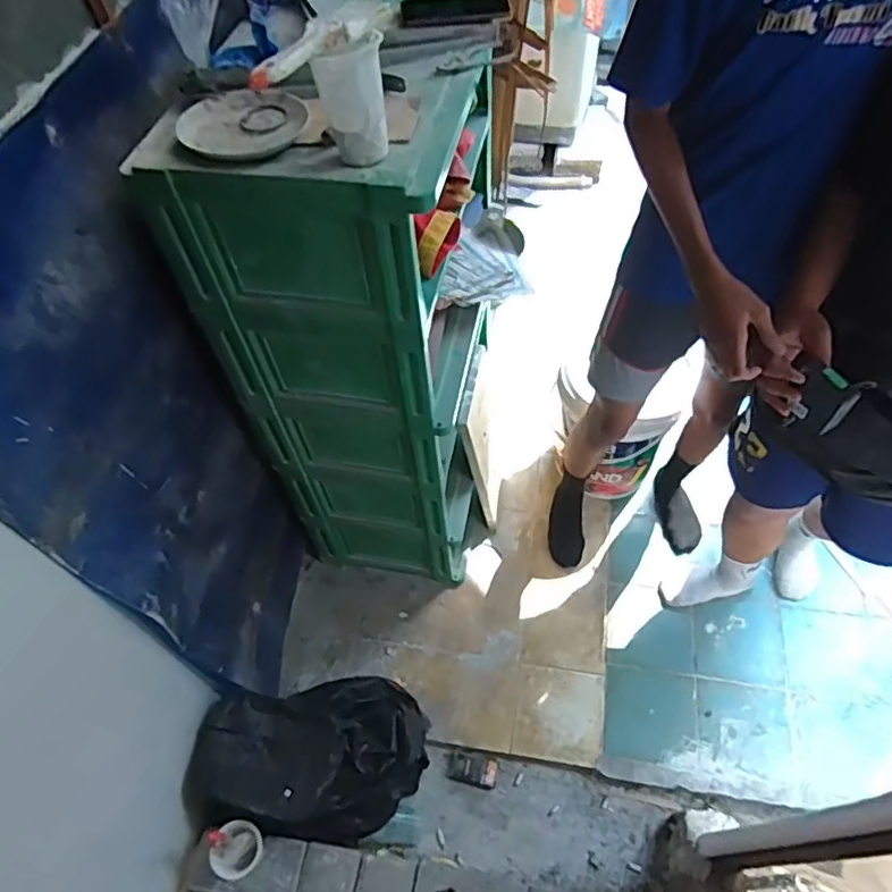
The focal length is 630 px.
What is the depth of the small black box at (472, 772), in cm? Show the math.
Edge pixels: (447, 763), (497, 775)
Physical size ≈ 11.1 cm
Size in the image = sqrt((497 - 447)^2 + (775 - 763)^2) = 51 px
Distance from the camera = focal length * physical size / size in the image = 630 * 11.1 / 51 = 137.1 cm
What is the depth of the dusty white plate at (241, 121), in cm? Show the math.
Edge pixels: (175, 123), (307, 122)
Physical size ≈ 16.4 cm
Size in the image = sqrt((307 - 175)^2 + (123 - 122)^2) = 132 px
Distance from the camera = focal length * physical size / size in the image = 630 * 16.4 / 132 = 78.3 cm
